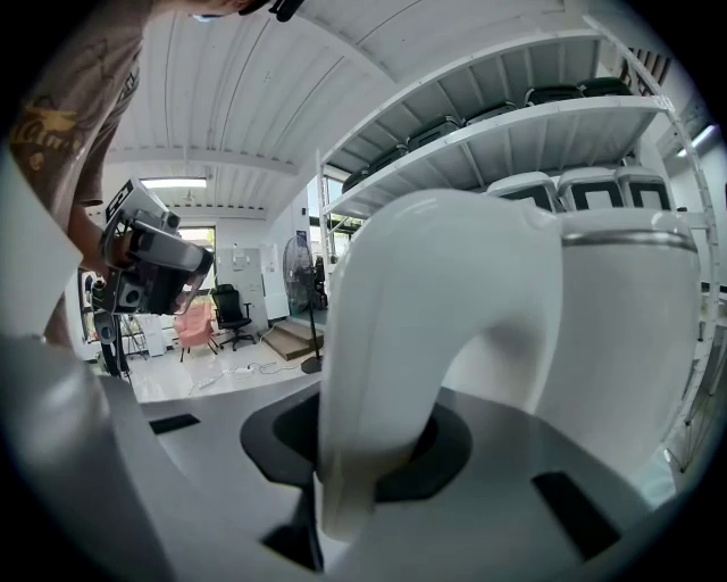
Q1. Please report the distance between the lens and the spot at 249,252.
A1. 10.9 ft from the camera.

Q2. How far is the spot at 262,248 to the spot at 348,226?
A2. Close to 9.5 ft.

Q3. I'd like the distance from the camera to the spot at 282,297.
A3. I'd say 12.5 ft.

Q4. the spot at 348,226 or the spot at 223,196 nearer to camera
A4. The spot at 223,196, by the look of it.

